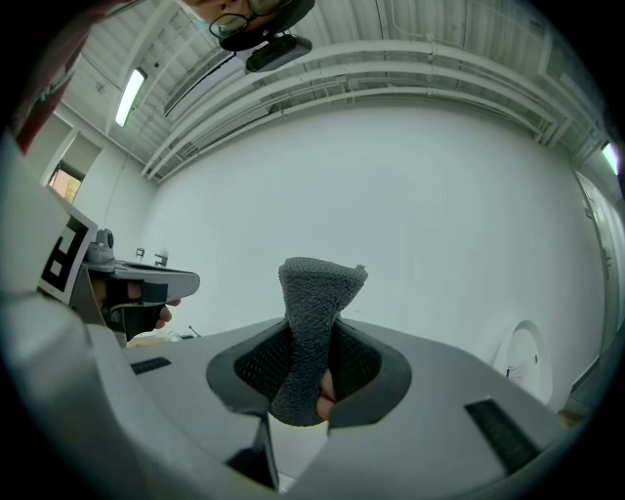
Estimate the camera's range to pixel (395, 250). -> 54.4 centimetres.
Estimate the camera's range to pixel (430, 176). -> 58.4 centimetres.
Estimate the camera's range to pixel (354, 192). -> 68.2 centimetres.
